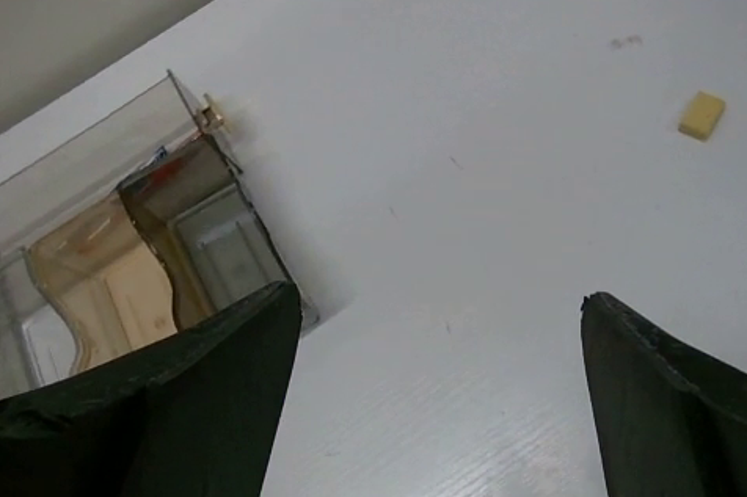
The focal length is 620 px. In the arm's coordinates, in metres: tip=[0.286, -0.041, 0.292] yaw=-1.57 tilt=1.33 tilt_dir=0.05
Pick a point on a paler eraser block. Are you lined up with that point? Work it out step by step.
Paler eraser block: pixel (703, 113)
Where the gripper would land if it went straight down: (539, 440)
Error right in the picture ≈ 0.135 m
Error up in the picture ≈ 0.229 m
Picture right, in the arm's axes = (cos(yaw), sin(yaw)) = (cos(-1.57), sin(-1.57)) = (0.001, -1.000)
Picture up, in the arm's axes = (-sin(yaw), cos(yaw)) = (1.000, 0.001)
Move = error right * picture right + error up * picture up = 0.135 * (0.001, -1.000) + 0.229 * (1.000, 0.001) = (0.229, -0.135) m
Goal = tip + move = (0.286, -0.041) + (0.229, -0.135) = (0.515, -0.176) m
Distance to move = sqrt(0.229^2 + (-0.135)^2) = 0.266 m
Lined up (within 0.02 m)? 0.266 >= 0.02, so no
